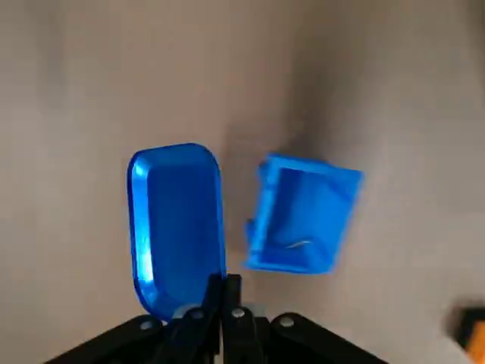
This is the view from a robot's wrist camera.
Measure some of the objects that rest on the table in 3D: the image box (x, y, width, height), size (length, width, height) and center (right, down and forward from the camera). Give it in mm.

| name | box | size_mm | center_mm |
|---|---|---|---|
| blue plastic bin | [247, 154, 116, 120] | [168, 115, 81] | [70, 44, 395] |

